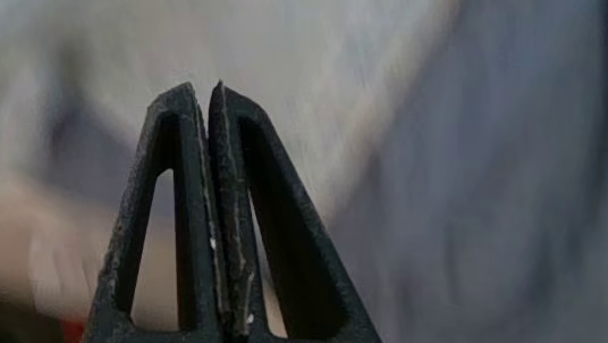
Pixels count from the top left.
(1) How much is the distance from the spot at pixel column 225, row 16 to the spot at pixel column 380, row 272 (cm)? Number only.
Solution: 12.4
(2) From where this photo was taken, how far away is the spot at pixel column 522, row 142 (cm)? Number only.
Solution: 29.6
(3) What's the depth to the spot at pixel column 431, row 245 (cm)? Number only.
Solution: 31.1
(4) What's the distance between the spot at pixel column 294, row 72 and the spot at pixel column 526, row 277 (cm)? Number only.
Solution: 12.1
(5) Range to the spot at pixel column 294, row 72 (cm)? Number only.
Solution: 29.4
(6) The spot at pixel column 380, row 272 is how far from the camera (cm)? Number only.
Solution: 31.8
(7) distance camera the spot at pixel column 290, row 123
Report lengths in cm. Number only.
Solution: 29.7
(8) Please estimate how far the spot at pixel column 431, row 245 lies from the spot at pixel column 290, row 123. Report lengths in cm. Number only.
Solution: 7.5
